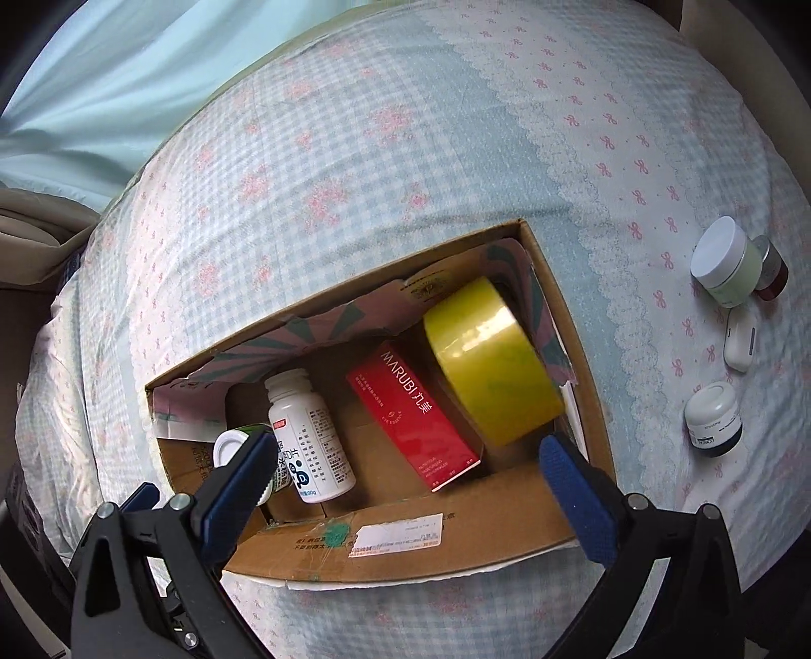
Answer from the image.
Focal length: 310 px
If the camera's axes are x right, y down, z forward, what are the coordinates of the yellow tape roll relative to the camera, in cm?
Answer:
(4.0, 0.8, 14.2)
